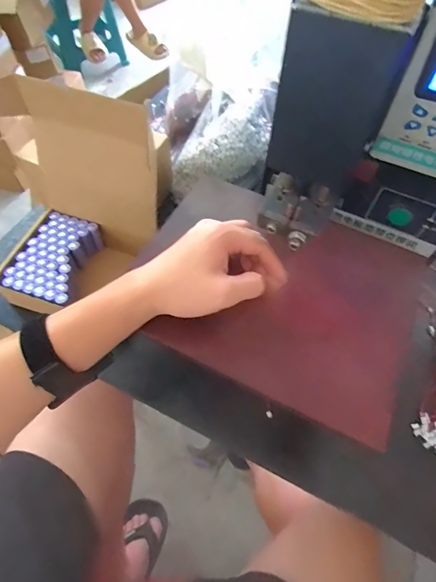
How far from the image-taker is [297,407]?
323 millimetres

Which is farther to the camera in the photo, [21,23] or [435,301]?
[21,23]

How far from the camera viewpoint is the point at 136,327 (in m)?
0.326

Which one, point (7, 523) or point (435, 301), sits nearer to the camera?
point (7, 523)

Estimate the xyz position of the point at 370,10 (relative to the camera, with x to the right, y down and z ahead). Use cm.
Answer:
(8.1, -14.9, 18.3)

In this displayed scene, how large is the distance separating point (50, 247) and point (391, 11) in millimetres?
443

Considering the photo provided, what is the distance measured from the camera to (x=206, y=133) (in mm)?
484

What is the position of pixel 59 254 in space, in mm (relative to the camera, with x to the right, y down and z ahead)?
(-207, -51, 482)

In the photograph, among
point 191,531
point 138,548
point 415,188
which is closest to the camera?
point 415,188

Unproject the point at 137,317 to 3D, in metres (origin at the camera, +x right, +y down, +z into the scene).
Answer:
(-0.069, 0.020, 0.320)

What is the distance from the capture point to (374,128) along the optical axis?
0.349 m

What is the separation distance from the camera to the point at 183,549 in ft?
3.216

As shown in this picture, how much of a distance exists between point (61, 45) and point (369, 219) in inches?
86.43

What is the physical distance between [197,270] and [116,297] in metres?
0.070

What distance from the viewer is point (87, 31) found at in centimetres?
175.7

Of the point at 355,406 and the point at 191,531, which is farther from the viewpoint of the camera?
the point at 191,531

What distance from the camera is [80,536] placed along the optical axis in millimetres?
468

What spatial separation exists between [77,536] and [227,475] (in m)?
0.626

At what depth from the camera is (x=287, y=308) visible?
370 mm

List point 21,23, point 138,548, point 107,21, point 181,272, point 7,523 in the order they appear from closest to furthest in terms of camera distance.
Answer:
point 181,272 < point 7,523 < point 138,548 < point 21,23 < point 107,21

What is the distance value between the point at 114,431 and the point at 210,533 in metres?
0.627

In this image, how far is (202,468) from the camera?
40.48 inches

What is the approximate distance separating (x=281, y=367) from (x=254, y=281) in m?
0.084
